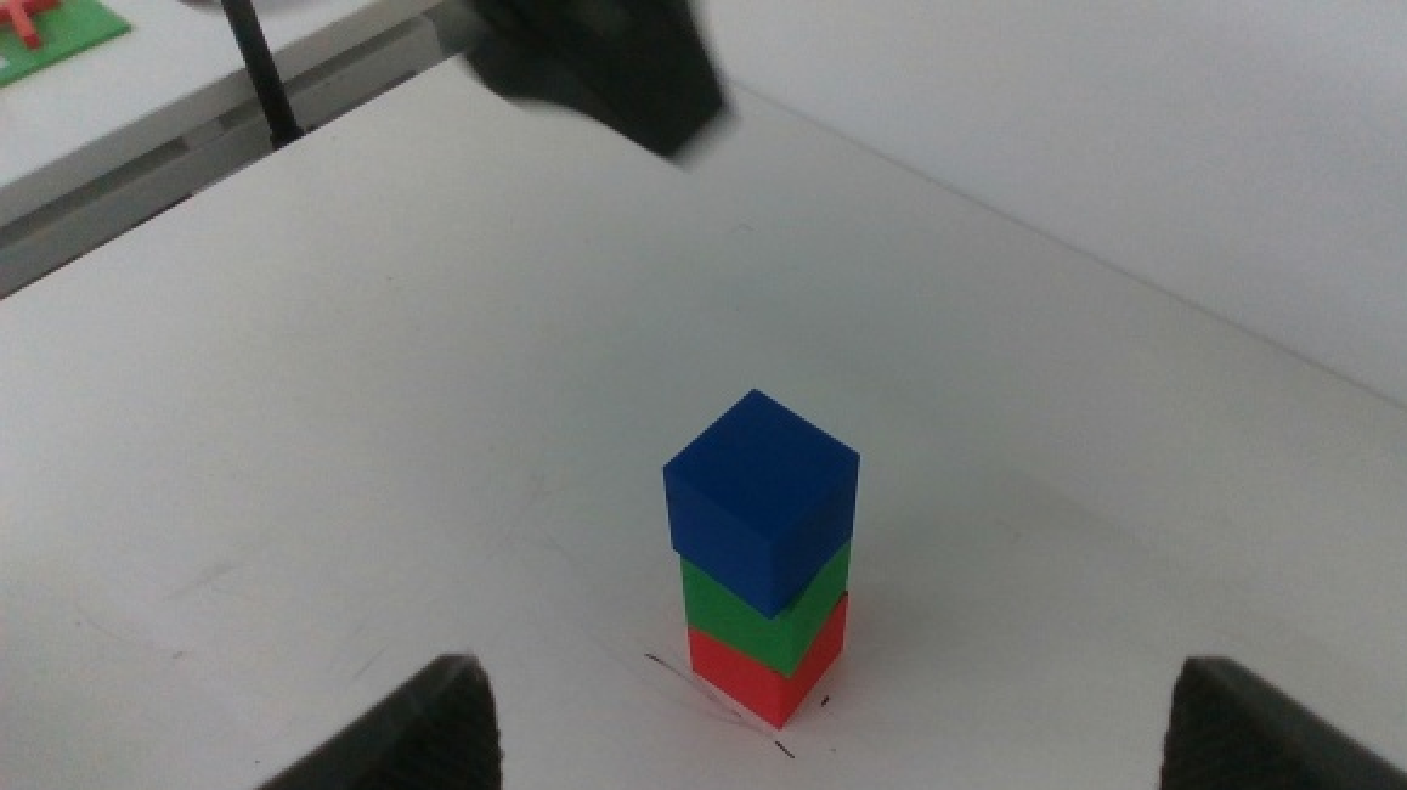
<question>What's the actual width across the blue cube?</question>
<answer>Approximately 69 millimetres.</answer>
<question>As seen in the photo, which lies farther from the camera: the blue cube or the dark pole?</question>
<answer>The dark pole.</answer>
